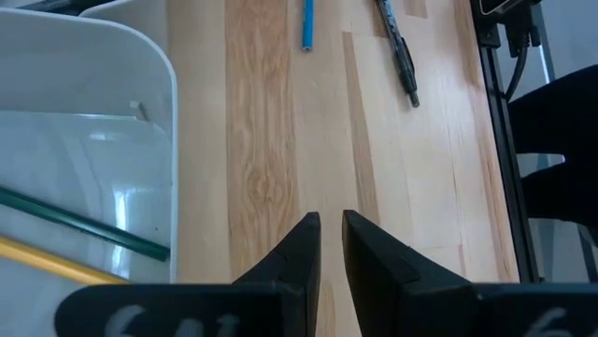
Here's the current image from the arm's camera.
Query: Tell me how far the end effector's fingertips are from the yellow pencil at (17, 252). Give it in metres.
Result: 0.154
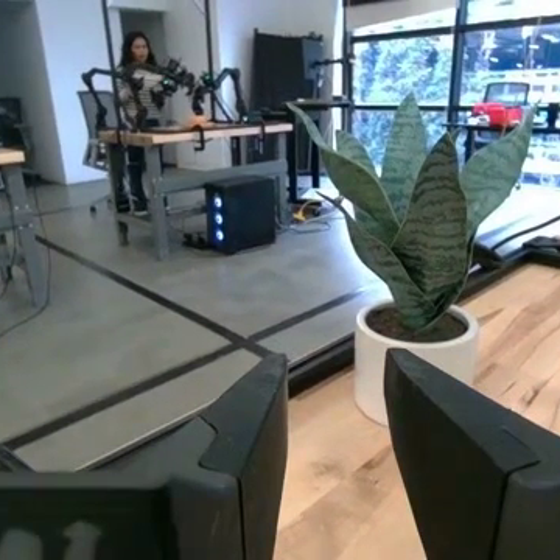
Query: Tell me how far the end effector's fingertips are from the potted plant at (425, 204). Give it in metres.
Result: 0.226
